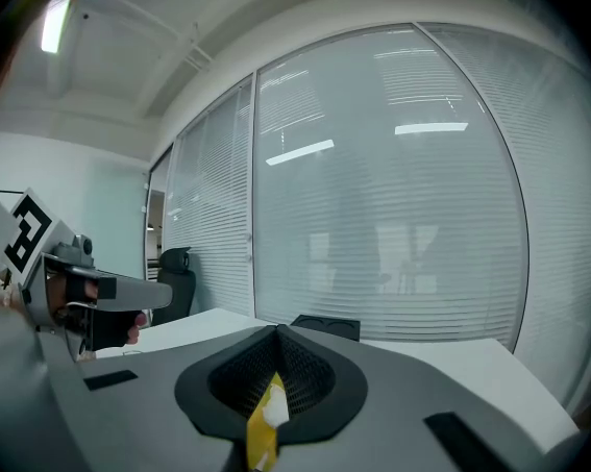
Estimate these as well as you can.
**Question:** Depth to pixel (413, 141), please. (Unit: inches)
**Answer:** 16.5in.

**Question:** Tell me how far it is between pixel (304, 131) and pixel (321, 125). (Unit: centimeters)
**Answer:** 7.4cm.

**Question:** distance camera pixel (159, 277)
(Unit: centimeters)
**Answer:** 84.2cm.

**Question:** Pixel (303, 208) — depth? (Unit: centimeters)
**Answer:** 58.5cm.

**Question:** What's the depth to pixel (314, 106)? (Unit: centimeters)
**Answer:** 59.0cm.

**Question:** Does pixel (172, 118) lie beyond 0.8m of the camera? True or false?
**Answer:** True.

